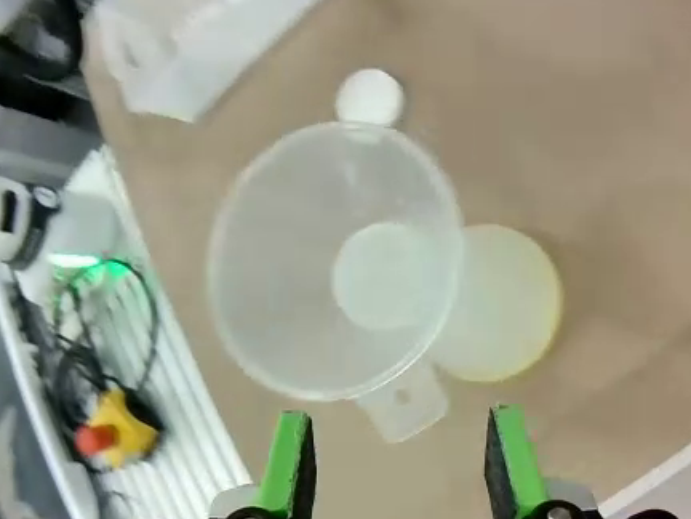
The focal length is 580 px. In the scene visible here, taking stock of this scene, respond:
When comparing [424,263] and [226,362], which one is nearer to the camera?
[424,263]

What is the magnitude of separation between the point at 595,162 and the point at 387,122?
16.1 cm

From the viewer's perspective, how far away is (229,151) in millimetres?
536

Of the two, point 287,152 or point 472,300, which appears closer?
point 287,152

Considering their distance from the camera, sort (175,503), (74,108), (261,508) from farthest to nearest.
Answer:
(74,108), (175,503), (261,508)

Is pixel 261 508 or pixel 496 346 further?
pixel 496 346

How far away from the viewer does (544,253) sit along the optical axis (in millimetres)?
376

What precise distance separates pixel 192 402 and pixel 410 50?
49.1 centimetres

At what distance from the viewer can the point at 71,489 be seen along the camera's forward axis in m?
0.738

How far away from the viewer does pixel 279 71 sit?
0.520 metres

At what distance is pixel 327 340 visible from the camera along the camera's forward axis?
9.03 inches

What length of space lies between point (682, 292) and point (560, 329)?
85 millimetres

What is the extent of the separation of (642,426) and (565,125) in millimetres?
211

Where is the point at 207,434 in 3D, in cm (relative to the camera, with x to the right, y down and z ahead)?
(-17.2, 21.3, 67.8)

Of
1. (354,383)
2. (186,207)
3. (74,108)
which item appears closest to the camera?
(354,383)

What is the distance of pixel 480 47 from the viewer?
0.421m

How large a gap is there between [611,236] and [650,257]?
29mm

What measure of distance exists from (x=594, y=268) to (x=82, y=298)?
71.6 centimetres

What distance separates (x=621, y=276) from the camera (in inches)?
13.68

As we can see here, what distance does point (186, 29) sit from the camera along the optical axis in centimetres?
62.1

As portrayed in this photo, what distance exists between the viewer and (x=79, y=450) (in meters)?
0.786

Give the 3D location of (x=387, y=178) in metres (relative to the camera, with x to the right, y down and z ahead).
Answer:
(0.016, -0.031, 0.221)

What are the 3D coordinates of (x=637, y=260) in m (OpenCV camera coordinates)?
(0.188, -0.002, 0.344)
